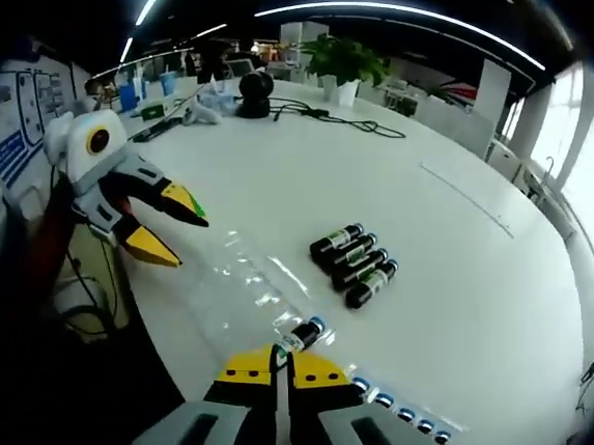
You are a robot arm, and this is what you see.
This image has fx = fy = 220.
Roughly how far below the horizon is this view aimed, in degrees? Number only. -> 43
